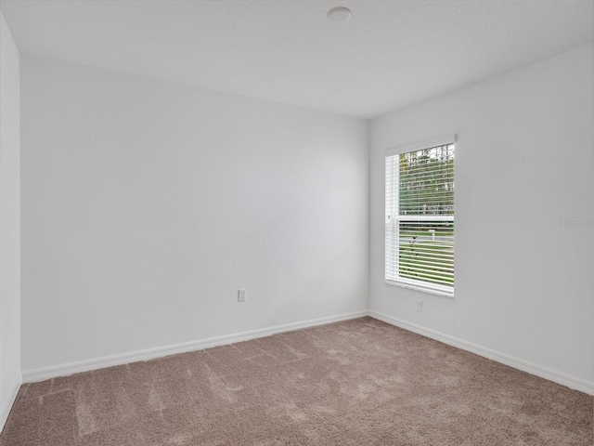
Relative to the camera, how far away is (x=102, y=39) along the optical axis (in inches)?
98.6

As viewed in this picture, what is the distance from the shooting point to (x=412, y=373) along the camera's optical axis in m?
2.87

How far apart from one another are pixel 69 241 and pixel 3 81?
1174 millimetres

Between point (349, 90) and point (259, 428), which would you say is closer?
point (259, 428)

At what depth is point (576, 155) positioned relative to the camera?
2.62 metres

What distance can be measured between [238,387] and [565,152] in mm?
2904

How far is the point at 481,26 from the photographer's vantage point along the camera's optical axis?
7.59 feet

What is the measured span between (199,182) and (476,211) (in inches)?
99.0

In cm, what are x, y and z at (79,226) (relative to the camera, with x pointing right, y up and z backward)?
(-171, -3, -289)

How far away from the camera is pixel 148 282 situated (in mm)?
3164

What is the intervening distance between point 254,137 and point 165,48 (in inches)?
48.8

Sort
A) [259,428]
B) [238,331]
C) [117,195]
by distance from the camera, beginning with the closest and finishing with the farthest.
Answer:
[259,428] < [117,195] < [238,331]

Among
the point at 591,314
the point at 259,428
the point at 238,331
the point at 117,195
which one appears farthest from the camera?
the point at 238,331

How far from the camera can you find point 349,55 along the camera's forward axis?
272cm

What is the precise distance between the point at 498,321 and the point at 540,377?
486 mm

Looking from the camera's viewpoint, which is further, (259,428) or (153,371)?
(153,371)

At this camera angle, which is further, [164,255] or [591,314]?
[164,255]

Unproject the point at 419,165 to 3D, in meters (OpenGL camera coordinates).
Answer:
(1.29, 0.60, -3.88)

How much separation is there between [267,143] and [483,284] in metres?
2.42

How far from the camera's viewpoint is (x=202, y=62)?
286 cm

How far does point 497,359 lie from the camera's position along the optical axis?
3.09m

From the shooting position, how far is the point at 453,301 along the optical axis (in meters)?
3.49

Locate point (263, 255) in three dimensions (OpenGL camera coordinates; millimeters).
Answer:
(-345, -326, -3756)
